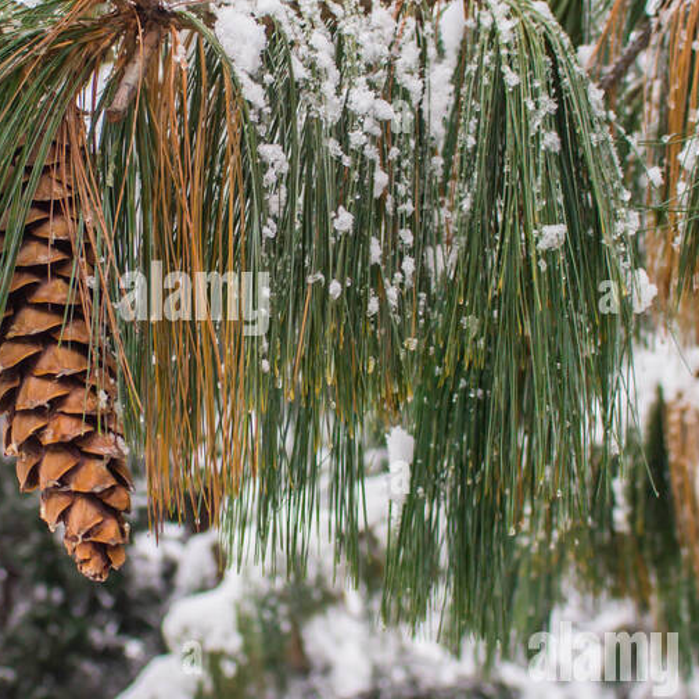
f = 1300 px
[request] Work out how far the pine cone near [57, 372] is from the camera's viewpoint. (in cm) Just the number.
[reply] 54.9
